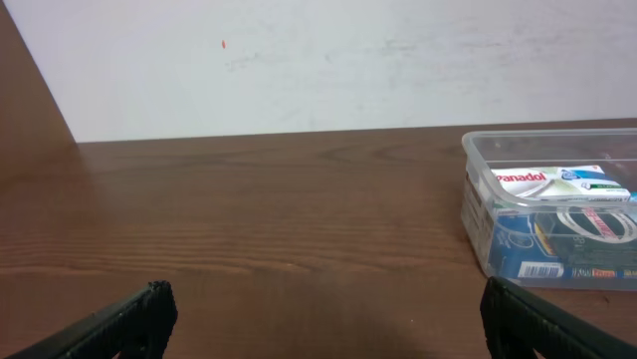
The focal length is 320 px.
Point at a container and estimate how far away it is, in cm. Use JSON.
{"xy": [553, 238], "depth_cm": 25.9}
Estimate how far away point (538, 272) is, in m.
0.279
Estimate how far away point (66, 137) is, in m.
0.668
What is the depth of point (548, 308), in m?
0.071
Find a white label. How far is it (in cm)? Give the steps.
Position in the image: (533, 269)
Opposite edges: (520, 269), (563, 269)
Size in the image = 563 - 520 = 43 px
Physical size ≈ 3.5 cm
Distance = focal length · physical size / size in the image = 320 · 3.5 / 43 = 26.0 cm
